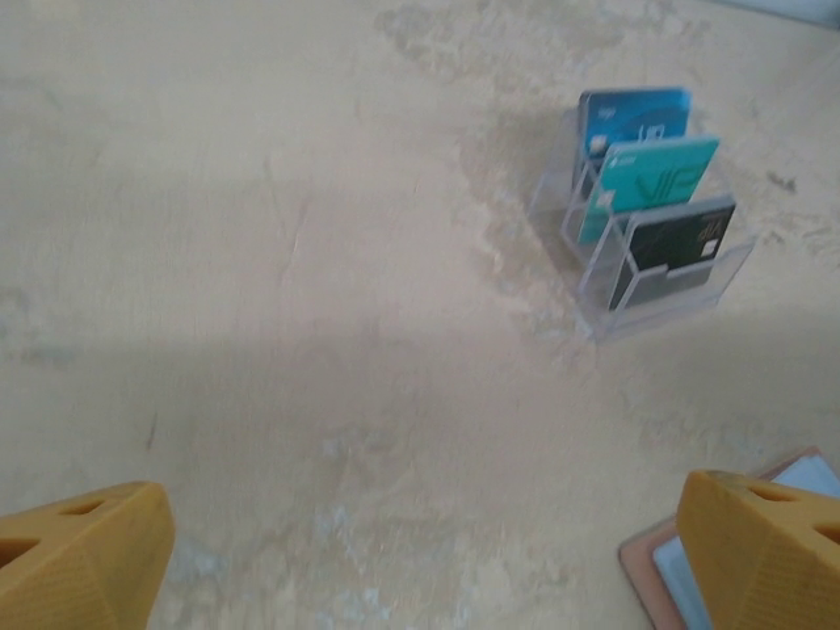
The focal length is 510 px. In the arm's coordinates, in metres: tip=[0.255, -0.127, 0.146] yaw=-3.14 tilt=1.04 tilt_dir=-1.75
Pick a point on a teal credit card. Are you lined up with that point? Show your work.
Teal credit card: pixel (658, 173)
Where the gripper would land if it went straight down: (320, 566)
Gap right in the picture ≈ 0.163 m
Gap up in the picture ≈ 0.205 m
Picture right, in the arm's axes = (cos(yaw), sin(yaw)) = (cos(-3.14), sin(-3.14)) = (-1.000, -0.002)
Picture up, in the arm's axes = (-sin(yaw), cos(yaw)) = (0.002, -1.000)
Move = gap right * picture right + gap up * picture up = 0.163 * (-1.000, -0.002) + 0.205 * (0.002, -1.000) = (-0.163, -0.205) m
Target = tip + move = (0.255, -0.127) + (-0.163, -0.205) = (0.092, -0.332) m
Length of the move = sqrt((-0.163)^2 + (-0.205)^2) = 0.262 m
Lined up (within 0.02 m)? 0.262 >= 0.02, so no
